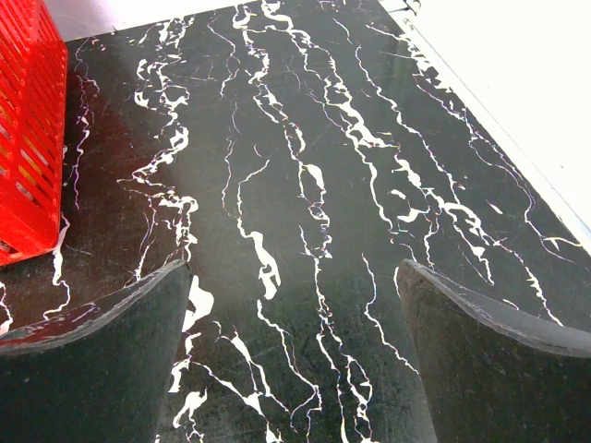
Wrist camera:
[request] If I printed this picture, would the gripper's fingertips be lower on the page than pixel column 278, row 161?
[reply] yes
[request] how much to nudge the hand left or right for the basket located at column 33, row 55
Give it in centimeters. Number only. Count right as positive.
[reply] -21.2
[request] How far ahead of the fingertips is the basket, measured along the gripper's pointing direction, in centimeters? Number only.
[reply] 21.0
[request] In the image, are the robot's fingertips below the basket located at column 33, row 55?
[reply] yes
